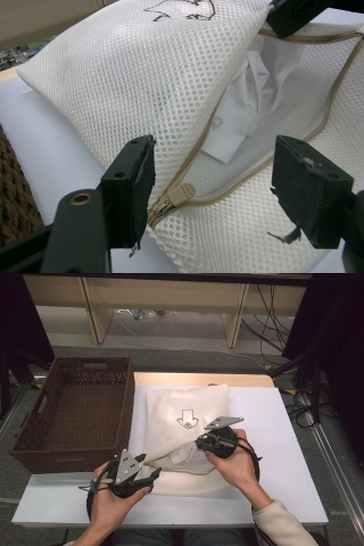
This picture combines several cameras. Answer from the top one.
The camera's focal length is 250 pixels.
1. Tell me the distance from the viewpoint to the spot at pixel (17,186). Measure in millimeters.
190 millimeters
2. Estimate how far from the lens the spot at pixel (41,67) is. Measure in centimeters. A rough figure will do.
29 centimeters
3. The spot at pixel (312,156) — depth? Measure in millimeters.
82 millimeters
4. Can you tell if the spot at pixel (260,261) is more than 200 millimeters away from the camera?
nope
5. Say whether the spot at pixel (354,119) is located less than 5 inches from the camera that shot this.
nope
